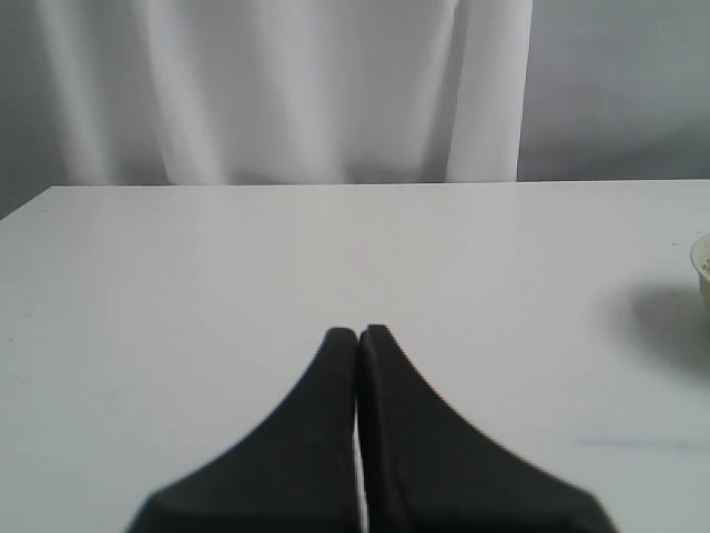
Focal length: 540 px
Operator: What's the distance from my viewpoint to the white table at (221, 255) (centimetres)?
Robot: 51.8 centimetres
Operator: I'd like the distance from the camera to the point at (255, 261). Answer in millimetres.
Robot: 506 millimetres
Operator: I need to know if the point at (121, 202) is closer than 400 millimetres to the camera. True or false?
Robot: false
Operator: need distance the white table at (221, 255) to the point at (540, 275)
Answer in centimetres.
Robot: 29.0 centimetres
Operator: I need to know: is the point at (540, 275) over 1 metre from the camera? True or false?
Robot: false
